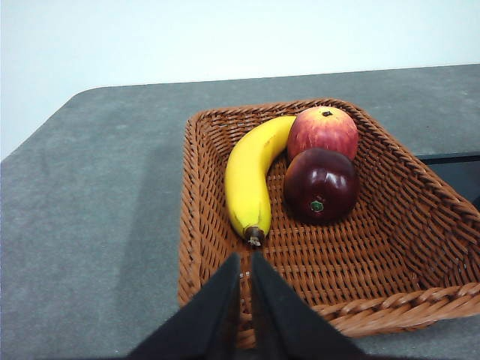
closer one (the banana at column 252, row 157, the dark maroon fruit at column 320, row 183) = the dark maroon fruit
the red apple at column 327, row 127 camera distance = 0.317 meters
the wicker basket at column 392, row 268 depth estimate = 0.253 meters
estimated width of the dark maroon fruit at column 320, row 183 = 0.061 meters
